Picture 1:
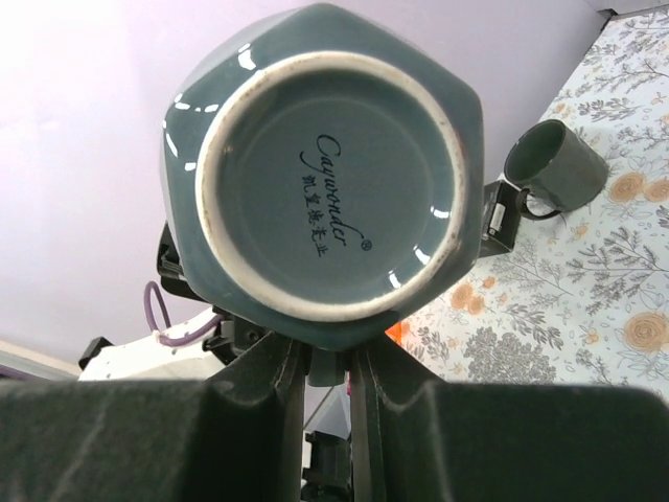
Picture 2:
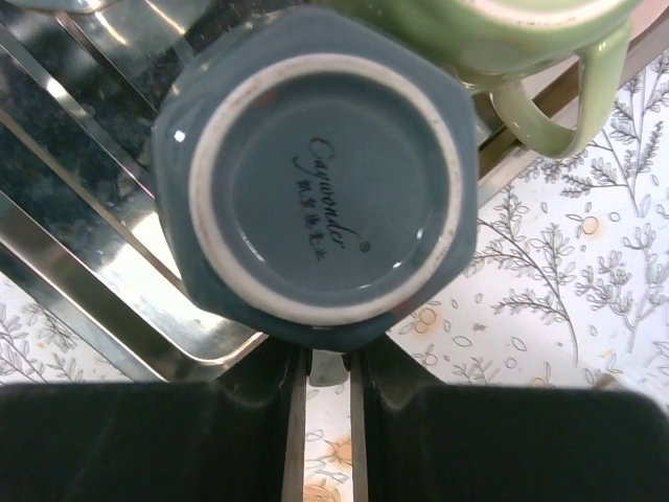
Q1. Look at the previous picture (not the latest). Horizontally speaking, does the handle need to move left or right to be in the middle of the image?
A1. Left.

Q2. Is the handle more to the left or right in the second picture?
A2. Right.

